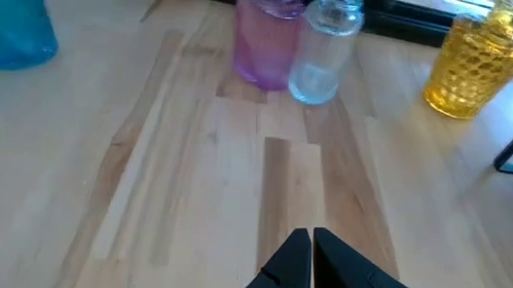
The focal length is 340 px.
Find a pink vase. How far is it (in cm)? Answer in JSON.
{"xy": [267, 16], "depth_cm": 25.9}
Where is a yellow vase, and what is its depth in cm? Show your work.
Position in the image: (486, 51)
Edge pixels: (453, 24), (509, 79)
Apparent size = sqrt((509 - 453)^2 + (79 - 24)^2) = 78 px
Actual size: about 7.0 cm
Depth = focal length * actual size / apparent size = 340 * 7.0 / 78 = 30.5 cm
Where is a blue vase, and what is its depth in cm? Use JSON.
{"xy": [0, 29], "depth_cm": 23.3}
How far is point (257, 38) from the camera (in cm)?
27.4
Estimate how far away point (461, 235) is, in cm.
23.3
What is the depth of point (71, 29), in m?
0.30
